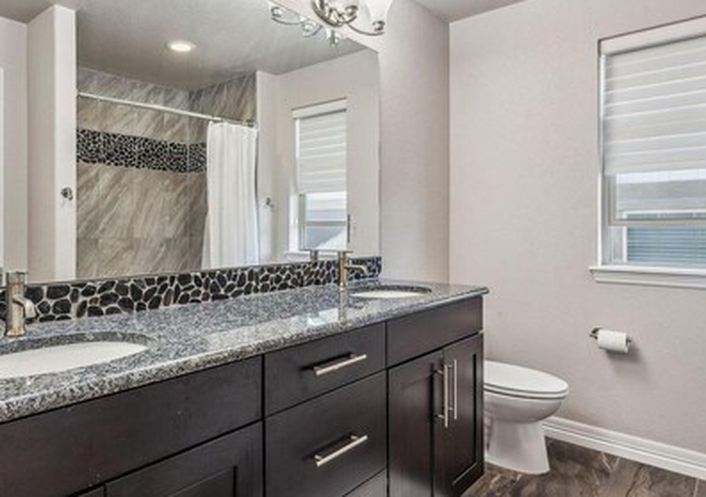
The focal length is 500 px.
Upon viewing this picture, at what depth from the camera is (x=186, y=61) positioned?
1617 millimetres

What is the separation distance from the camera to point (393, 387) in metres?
1.52

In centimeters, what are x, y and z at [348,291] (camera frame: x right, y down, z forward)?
(-3, 18, 213)

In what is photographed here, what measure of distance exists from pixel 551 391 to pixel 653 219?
1020mm

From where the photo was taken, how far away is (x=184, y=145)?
1.57 meters

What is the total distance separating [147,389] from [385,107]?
6.43 feet

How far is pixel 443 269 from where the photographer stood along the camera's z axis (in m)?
3.01

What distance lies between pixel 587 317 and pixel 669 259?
449 millimetres

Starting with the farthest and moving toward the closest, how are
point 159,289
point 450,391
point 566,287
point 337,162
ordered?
point 566,287 → point 337,162 → point 450,391 → point 159,289

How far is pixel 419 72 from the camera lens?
2.78 metres

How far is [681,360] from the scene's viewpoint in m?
2.44

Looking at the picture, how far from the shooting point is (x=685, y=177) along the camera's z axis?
2.50 m

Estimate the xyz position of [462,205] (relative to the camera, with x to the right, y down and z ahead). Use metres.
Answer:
(0.62, -0.25, 3.01)

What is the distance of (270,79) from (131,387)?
144 centimetres

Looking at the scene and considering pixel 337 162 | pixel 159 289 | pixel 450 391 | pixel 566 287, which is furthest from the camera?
pixel 566 287

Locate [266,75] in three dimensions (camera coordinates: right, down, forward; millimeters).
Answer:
(-344, -668, 1928)

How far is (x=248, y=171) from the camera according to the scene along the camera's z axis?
1.86m

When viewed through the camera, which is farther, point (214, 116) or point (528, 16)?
point (528, 16)

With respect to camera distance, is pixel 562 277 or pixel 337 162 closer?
pixel 337 162

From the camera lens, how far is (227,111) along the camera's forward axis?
5.77 feet

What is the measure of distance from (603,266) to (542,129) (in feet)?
2.50

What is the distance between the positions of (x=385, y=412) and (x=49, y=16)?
143 cm
